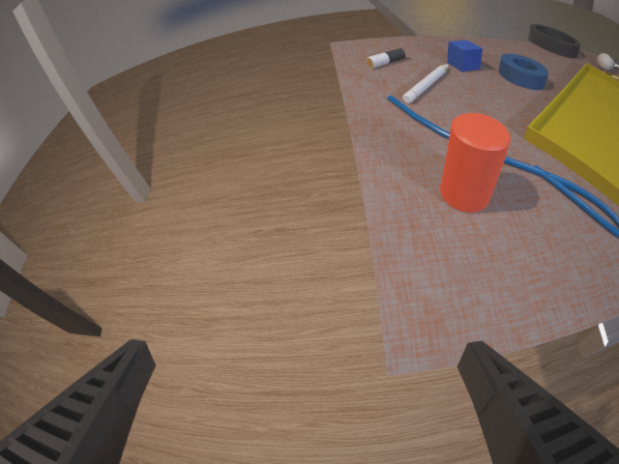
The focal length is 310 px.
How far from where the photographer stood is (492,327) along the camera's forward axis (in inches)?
5.27

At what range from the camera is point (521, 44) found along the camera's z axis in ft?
1.105

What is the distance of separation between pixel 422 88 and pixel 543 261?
196mm

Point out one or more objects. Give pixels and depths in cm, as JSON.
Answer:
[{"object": "bulb", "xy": [606, 62], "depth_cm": 26.4}, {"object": "cylinder", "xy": [473, 161], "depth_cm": 14.6}, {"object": "cube", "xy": [464, 55], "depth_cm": 27.1}, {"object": "pen", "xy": [425, 84], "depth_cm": 26.3}, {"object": "battery", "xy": [385, 58], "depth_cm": 30.6}]

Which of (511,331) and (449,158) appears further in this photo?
(449,158)

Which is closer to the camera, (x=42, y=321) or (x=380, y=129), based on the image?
(x=380, y=129)

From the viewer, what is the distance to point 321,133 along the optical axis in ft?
5.844

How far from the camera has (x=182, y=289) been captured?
1.291m

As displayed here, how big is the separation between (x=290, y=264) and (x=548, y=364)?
44.36 inches

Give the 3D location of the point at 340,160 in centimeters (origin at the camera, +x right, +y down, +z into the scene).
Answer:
(16.8, -38.1, 160.5)

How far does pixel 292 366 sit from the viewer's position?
3.342 feet

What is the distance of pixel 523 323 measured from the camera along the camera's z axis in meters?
0.130

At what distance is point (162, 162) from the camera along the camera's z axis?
6.345 ft

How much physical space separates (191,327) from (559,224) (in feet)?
4.180

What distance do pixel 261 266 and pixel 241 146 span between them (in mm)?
912

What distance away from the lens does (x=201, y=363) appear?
42.12 inches

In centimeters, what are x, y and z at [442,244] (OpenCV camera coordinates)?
(7.8, 0.7, 16.9)

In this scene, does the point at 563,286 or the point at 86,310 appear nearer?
the point at 563,286
